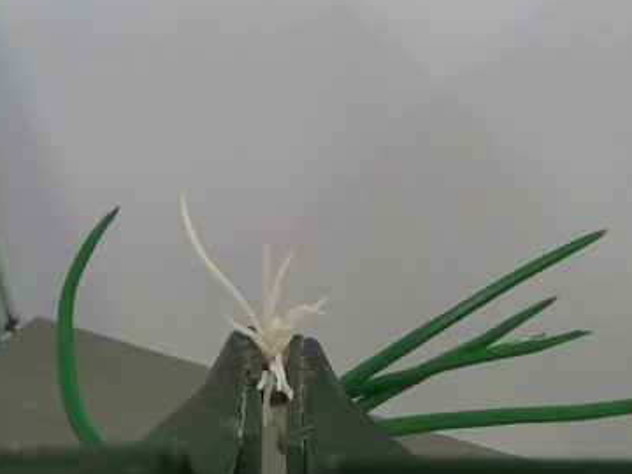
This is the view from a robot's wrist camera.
In camera coordinates, the spot at pixel (x=202, y=402) has a depth of 4.0 in.
From the look of it, the spot at pixel (x=122, y=239) is 33.6 in from the camera.
Measured from the camera, the spot at pixel (x=69, y=260) is 36.0 in away.
In camera coordinates, the spot at pixel (x=90, y=353) has a depth of 36.1 in.
The spot at pixel (x=450, y=378) lies at roughly 28.8 in from the camera.
The camera is separated from the spot at pixel (x=267, y=139) by 27.4 in.
The Euclidean distance from the spot at pixel (x=90, y=353) to the spot at pixel (x=69, y=260) measures 5.1 in.
The distance from the camera to the spot at pixel (x=325, y=244) comes out to 28.5 in.
